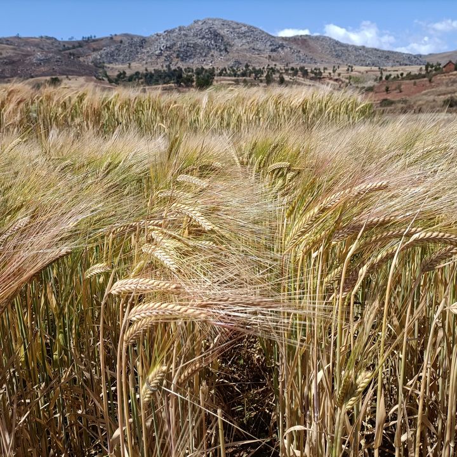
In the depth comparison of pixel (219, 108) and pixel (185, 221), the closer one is pixel (185, 221).
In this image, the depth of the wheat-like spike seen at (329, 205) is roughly 67.0 cm.
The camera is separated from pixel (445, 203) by 67.1 cm.
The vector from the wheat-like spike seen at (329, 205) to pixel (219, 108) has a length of 19.7 cm.
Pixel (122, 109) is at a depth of 79.4 cm.
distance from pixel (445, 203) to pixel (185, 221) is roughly 25.1 cm
